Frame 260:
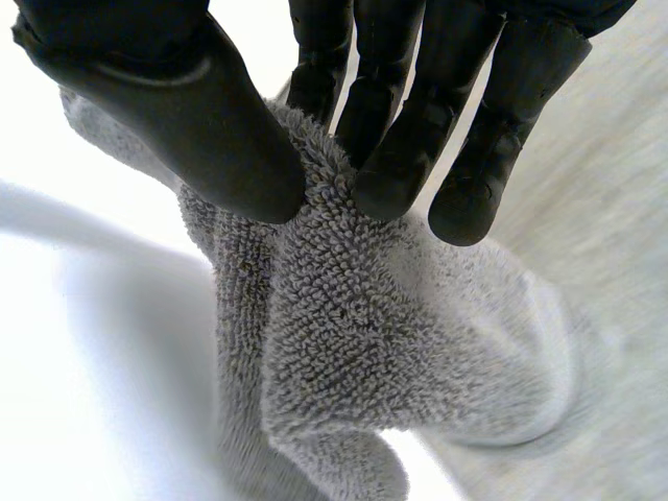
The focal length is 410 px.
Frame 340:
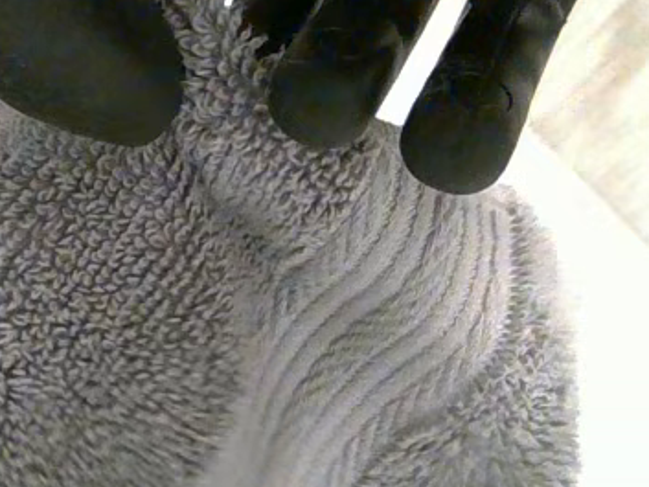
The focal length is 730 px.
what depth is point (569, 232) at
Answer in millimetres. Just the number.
517
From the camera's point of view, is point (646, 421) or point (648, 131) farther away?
point (648, 131)
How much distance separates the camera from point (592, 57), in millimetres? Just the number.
559
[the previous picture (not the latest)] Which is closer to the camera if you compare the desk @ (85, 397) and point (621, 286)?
desk @ (85, 397)
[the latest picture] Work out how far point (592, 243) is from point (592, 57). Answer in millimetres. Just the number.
143
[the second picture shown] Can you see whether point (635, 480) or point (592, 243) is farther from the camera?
point (592, 243)
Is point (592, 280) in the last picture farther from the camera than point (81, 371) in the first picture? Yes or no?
Yes
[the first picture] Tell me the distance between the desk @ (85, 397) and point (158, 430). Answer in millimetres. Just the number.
61
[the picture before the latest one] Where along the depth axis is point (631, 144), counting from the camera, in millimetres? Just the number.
528
